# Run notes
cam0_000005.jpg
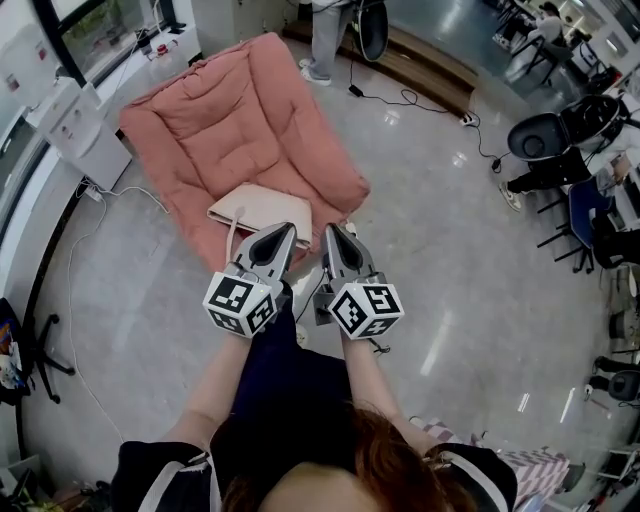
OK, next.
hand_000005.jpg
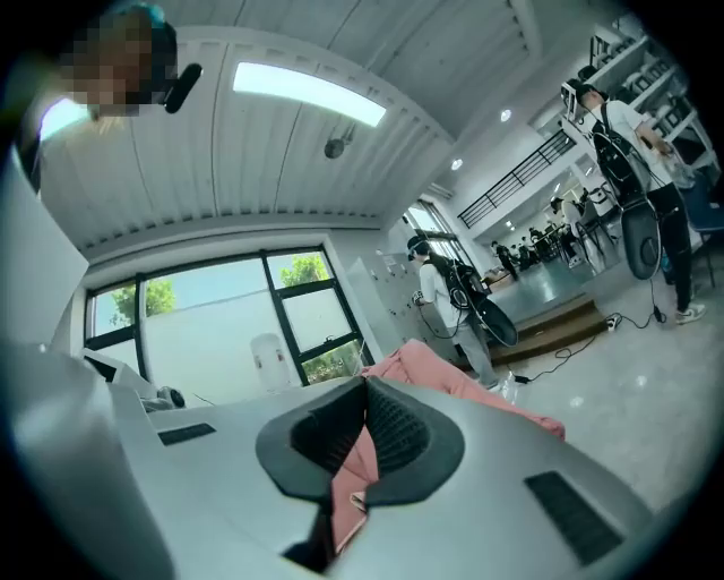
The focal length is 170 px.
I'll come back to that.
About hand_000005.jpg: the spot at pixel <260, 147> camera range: 1.25 m
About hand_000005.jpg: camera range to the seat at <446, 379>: 0.63 m
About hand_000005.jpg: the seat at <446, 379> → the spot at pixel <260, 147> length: 2.38 m
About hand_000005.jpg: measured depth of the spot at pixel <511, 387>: 1.19 m
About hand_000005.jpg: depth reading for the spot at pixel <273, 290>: 2.14 m
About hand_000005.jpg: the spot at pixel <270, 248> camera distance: 2.33 m
